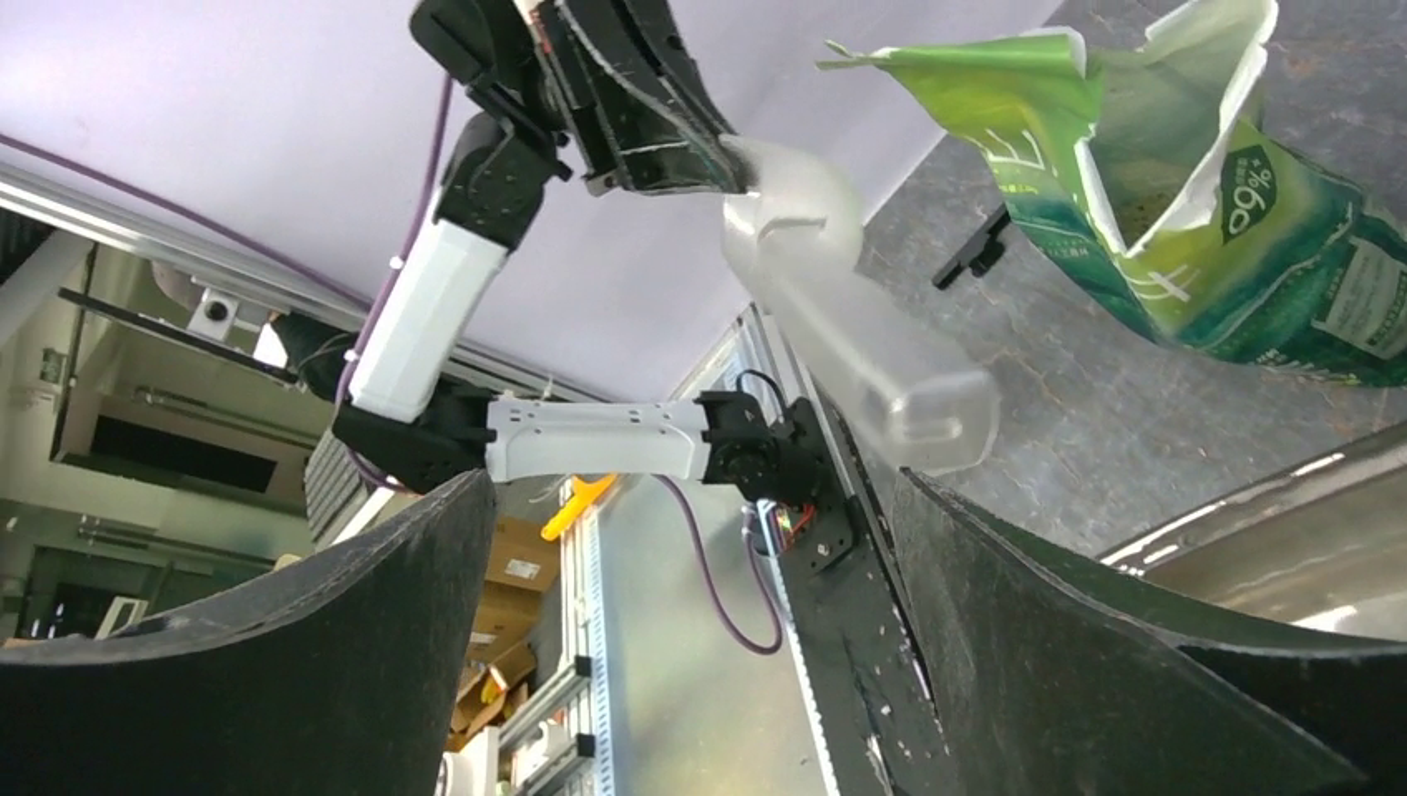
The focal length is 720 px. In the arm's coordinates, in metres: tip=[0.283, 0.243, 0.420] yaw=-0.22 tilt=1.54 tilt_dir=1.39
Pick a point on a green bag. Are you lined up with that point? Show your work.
Green bag: pixel (1233, 249)
Spot straight below the gripper: (1345, 726)
Gap right in the image ~ 0.083 m (as if seen from straight overhead; perspective puts the point's pixel left of the landing spot)
Gap up in the image ~ 0.151 m
Image right, in the arm's axes = (cos(yaw), sin(yaw)) = (cos(-0.22), sin(-0.22)) = (0.976, -0.218)
Image up, in the arm's axes = (-sin(yaw), cos(yaw)) = (0.218, 0.976)
Move = gap right * image right + gap up * image up = 0.083 * (0.976, -0.218) + 0.151 * (0.218, 0.976) = (0.114, 0.129) m
Target = tip + move = (0.283, 0.243) + (0.114, 0.129) = (0.397, 0.372) m
Distance to move = sqrt(0.114**2 + 0.129**2) = 0.172 m
Lined up (within 0.02 m)? 0.172 >= 0.02, so no
